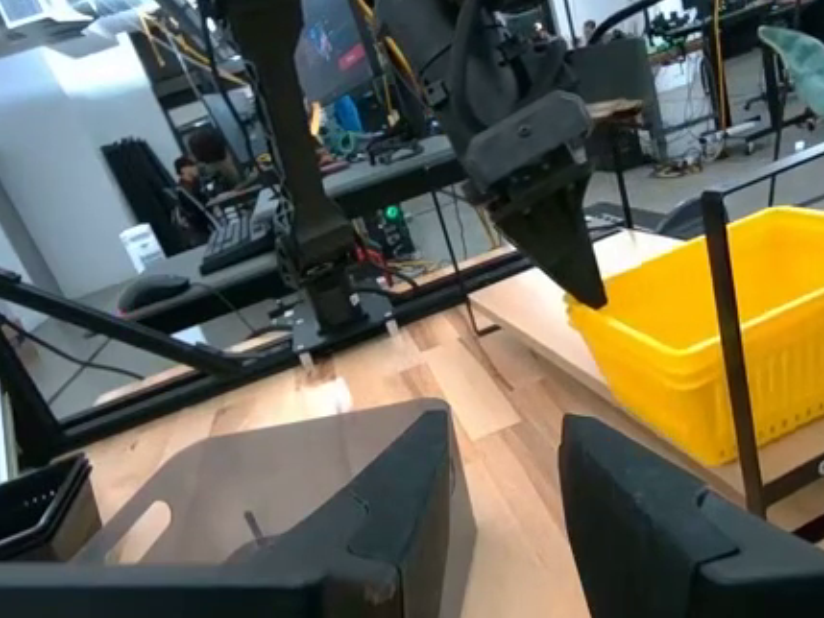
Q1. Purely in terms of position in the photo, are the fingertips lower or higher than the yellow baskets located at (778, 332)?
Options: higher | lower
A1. lower

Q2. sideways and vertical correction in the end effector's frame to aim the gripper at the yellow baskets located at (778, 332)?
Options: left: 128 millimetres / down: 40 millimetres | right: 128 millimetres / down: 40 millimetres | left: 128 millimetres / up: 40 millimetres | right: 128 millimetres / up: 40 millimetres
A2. right: 128 millimetres / down: 40 millimetres

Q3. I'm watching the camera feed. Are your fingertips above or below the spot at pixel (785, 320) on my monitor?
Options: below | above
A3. below

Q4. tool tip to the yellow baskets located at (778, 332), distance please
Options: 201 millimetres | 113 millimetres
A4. 201 millimetres

